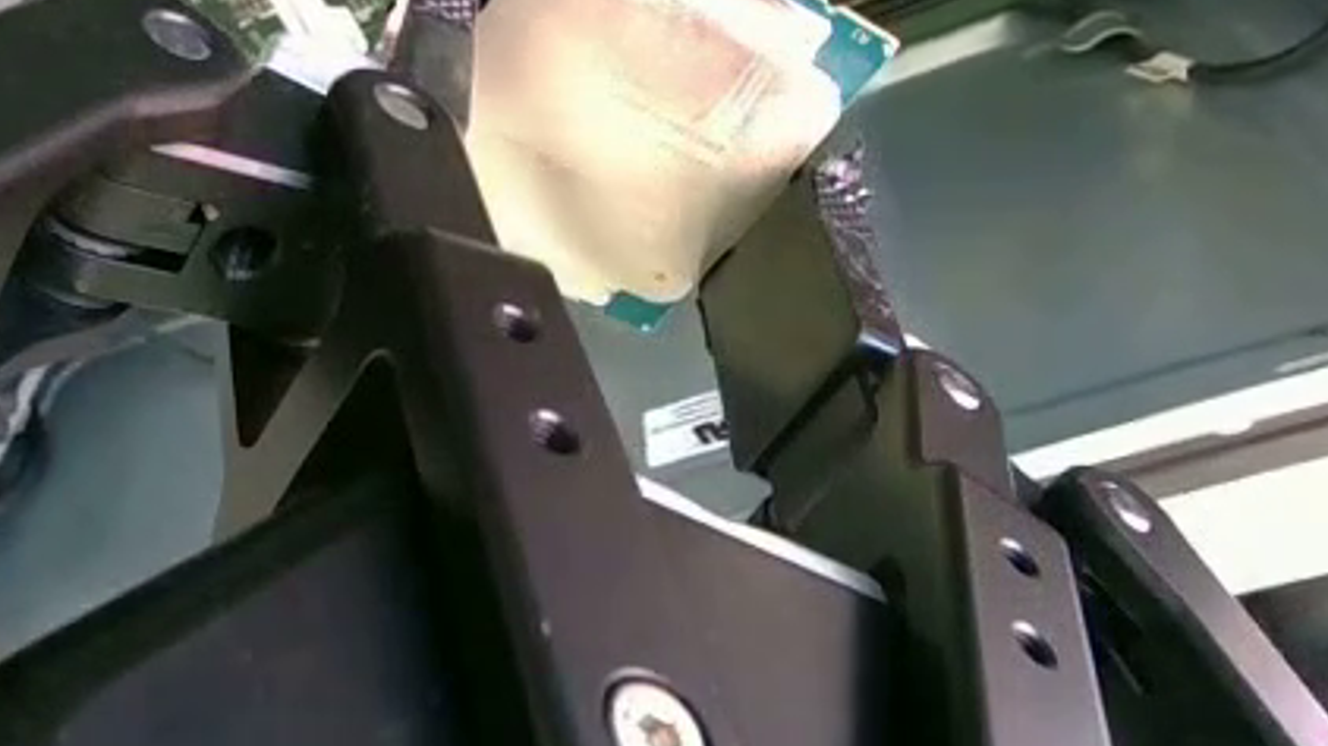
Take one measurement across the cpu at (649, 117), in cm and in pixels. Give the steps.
Actual size ≈ 4.2 cm
Edges: (475, 14), (773, 191)
Apparent size = sqrt((773 - 475)^2 + (191 - 14)^2) = 347 px
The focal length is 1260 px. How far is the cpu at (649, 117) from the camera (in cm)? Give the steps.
Depth = focal length * actual size / apparent size = 1260 * 4.2 / 347 = 15.3 cm
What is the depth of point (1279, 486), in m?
0.20
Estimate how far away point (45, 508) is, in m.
0.33
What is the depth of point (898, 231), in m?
0.28
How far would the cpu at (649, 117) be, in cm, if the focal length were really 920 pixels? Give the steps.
Depth = focal length * actual size / apparent size = 920 * 4.2 / 347 = 11.1 cm
